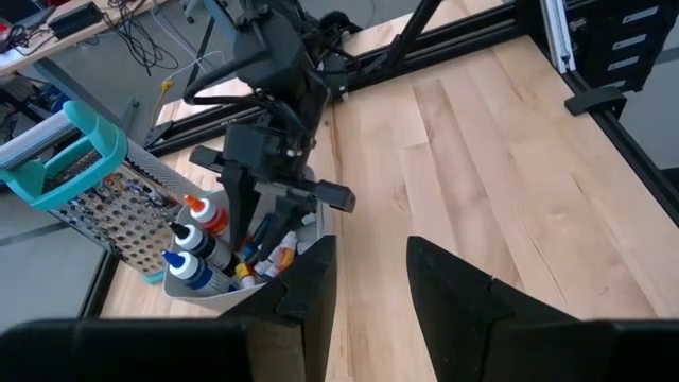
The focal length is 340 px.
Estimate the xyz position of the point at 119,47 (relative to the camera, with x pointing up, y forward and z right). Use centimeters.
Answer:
(164.2, 379.4, -249.0)

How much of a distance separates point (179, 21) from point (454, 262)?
4.368 meters

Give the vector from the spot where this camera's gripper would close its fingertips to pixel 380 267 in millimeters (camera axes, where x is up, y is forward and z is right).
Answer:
(-68, 294, 35)

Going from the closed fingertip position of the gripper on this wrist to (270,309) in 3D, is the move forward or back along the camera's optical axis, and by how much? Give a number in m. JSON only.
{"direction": "back", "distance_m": 0.048}

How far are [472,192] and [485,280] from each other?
370 millimetres

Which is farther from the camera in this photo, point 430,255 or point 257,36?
point 257,36

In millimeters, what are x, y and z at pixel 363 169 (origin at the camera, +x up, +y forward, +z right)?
(36, 499, 30)

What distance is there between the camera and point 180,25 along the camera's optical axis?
3.553 meters

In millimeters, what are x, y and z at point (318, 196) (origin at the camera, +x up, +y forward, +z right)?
(-3, 337, -23)

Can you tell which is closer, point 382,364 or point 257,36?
point 257,36

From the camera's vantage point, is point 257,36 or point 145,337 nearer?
point 145,337

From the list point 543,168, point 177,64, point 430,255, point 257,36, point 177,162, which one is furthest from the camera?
point 177,64

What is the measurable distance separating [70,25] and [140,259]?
6.493 feet

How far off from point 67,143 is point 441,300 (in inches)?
20.01

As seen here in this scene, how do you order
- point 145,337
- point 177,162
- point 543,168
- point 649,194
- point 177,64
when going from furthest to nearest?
point 177,64, point 177,162, point 543,168, point 649,194, point 145,337

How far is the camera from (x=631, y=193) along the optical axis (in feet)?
1.169

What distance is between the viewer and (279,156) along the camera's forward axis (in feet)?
1.048

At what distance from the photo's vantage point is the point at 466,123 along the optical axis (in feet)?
1.587

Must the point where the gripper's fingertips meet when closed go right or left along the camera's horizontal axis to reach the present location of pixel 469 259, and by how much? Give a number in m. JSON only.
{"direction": "right", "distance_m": 0.129}

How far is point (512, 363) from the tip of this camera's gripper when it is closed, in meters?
0.060

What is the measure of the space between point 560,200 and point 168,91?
124.27 inches

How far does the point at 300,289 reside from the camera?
0.231ft

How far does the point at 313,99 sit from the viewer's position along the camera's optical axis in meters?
0.360

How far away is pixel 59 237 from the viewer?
2183 mm

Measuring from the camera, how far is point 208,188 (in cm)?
59.2

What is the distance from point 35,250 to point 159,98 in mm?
1416

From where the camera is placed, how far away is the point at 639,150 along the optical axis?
1.242 ft
